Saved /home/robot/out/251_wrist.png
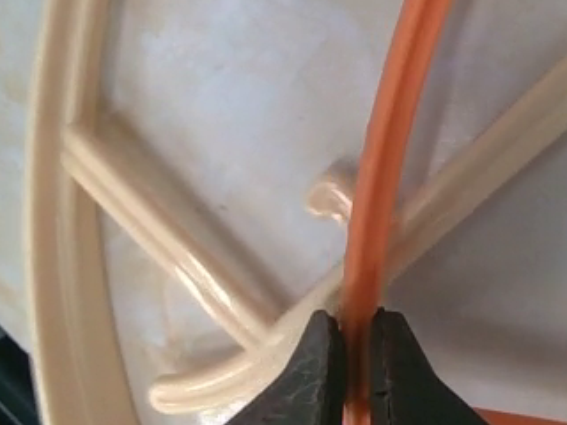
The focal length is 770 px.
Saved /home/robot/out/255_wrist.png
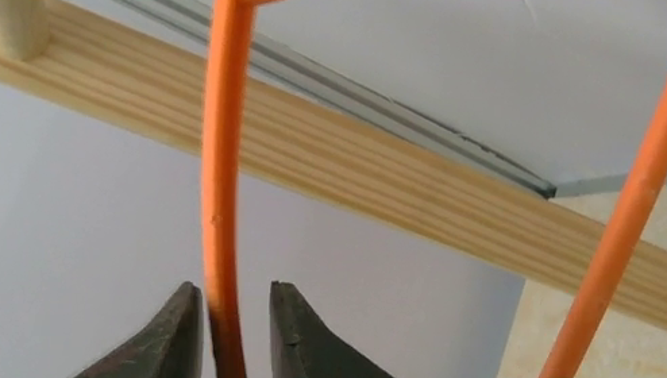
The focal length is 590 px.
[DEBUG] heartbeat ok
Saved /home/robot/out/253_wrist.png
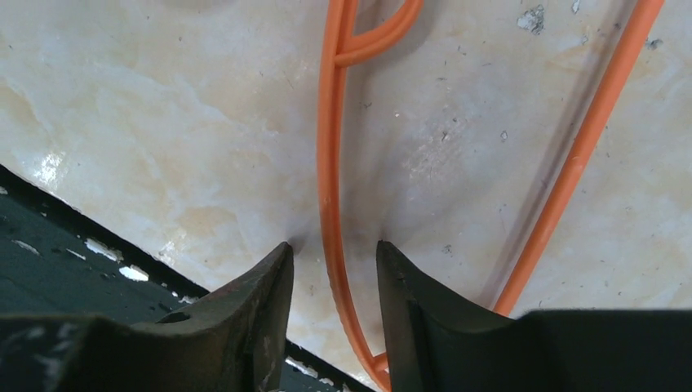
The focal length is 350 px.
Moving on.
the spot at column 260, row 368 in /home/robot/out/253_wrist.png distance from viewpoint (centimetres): 8
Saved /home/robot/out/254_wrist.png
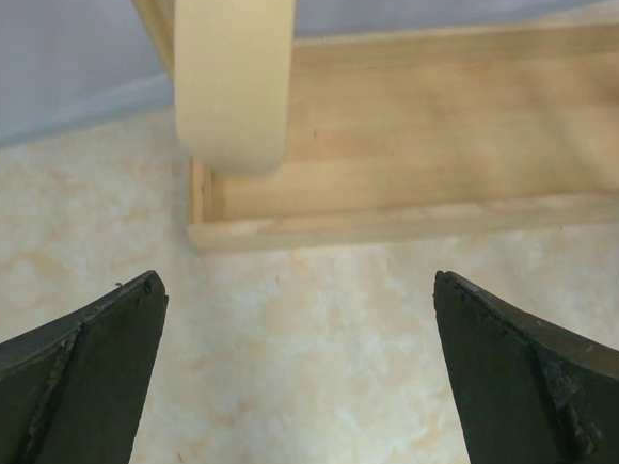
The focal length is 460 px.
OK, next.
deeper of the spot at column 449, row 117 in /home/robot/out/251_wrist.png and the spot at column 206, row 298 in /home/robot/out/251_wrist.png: spot at column 206, row 298 in /home/robot/out/251_wrist.png
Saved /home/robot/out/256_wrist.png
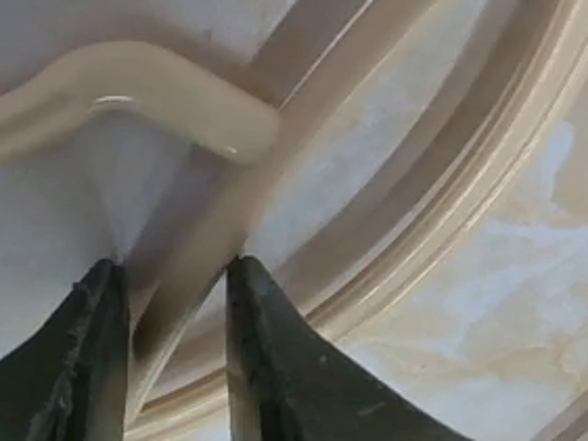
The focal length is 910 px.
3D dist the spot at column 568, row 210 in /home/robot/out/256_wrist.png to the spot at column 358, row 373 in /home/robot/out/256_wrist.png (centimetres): 8
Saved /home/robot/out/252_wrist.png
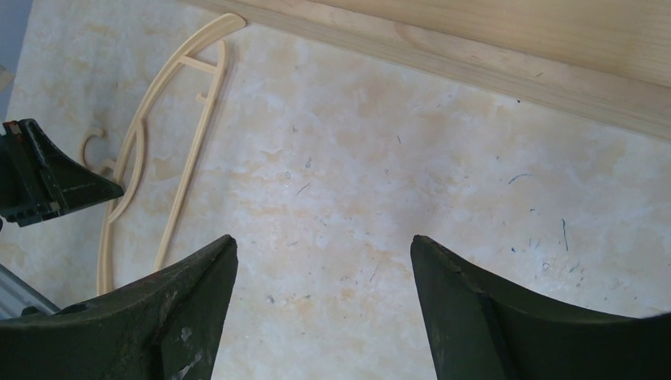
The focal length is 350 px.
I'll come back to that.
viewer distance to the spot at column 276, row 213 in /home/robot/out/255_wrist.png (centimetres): 68
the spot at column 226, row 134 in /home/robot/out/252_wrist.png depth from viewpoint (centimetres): 38
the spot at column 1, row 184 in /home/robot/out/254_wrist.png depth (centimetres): 52
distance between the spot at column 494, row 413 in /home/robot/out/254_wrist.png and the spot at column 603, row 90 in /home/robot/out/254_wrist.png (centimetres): 59
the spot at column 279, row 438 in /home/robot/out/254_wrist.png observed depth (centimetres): 42
